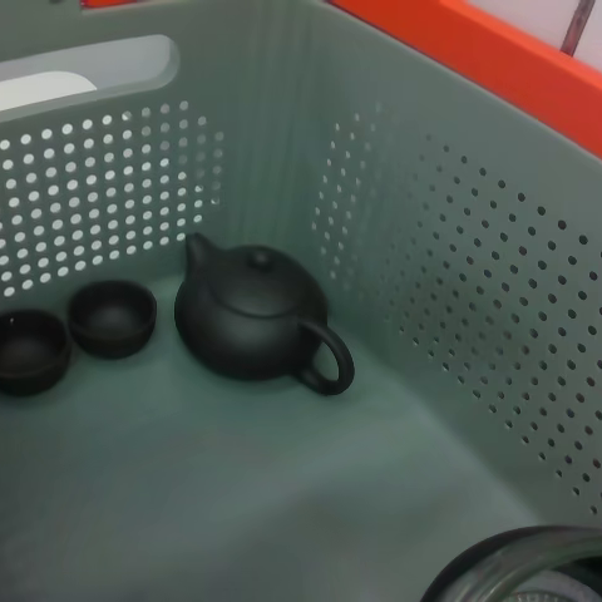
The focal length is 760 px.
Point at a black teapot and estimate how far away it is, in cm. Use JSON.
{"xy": [251, 310], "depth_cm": 38.2}
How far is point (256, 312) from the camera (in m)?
0.381
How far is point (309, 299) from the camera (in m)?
0.394
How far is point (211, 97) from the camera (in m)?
0.390
